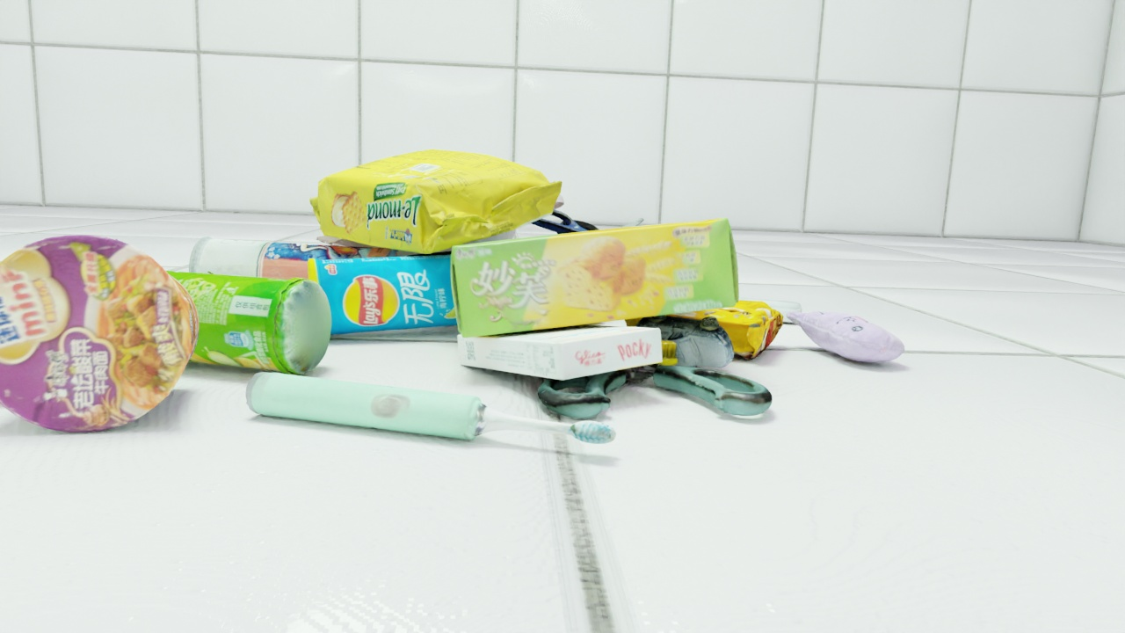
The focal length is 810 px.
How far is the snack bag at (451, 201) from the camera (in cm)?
82.4
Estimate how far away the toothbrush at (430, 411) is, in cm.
46.6
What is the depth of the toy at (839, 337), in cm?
72.7
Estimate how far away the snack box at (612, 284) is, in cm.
65.7
